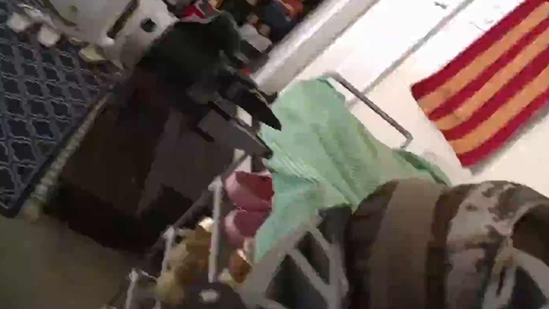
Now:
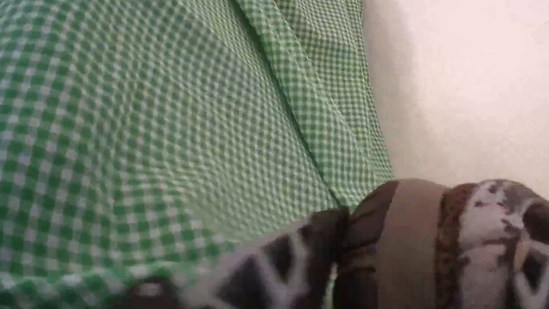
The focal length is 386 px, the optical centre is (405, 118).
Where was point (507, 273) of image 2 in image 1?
on the gripper
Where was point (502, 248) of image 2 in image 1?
on the gripper
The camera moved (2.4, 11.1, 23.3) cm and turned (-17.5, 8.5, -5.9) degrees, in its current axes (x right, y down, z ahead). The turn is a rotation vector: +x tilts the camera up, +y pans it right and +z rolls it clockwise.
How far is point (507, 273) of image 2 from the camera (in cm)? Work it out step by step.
In image 1: it moves with the camera, so can't triangulate
Depth by eye: about 9.2 cm
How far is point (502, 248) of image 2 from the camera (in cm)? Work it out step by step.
In image 1: it moves with the camera, so can't triangulate
Depth by eye: about 9.7 cm
